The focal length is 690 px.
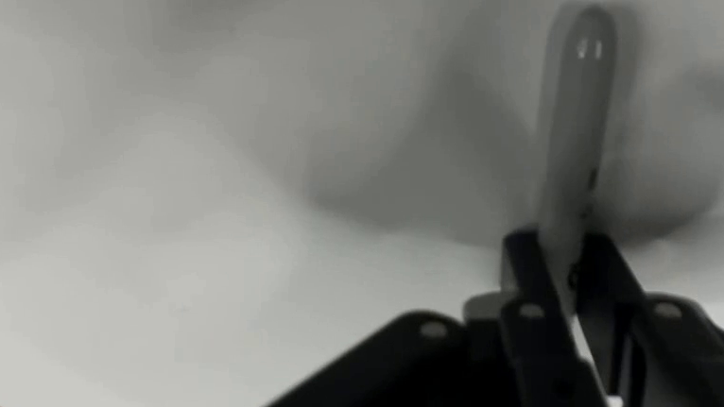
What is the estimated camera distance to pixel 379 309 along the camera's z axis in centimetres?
18.2

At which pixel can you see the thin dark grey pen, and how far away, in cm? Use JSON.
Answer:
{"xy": [577, 128], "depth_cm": 14.0}

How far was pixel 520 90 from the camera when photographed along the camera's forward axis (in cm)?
14.0

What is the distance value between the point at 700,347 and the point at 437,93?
70mm

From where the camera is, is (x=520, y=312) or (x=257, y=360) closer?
(x=520, y=312)

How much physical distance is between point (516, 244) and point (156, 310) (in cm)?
9.7

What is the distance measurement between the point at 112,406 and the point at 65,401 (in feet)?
0.044

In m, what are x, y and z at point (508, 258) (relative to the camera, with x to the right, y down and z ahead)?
(0.033, 0.012, 0.152)

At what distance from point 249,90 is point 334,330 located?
0.073 m

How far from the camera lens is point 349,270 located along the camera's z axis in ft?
0.574

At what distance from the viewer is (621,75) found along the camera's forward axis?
13.5cm

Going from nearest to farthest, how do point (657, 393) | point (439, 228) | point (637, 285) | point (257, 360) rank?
1. point (657, 393)
2. point (637, 285)
3. point (439, 228)
4. point (257, 360)

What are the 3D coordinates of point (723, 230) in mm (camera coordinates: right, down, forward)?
(85, 6, 156)

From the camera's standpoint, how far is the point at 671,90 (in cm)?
13.6

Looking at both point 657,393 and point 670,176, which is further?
point 670,176

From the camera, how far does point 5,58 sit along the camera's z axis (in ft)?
0.484

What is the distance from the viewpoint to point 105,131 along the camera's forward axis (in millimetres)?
156

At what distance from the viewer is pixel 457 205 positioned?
0.160 meters
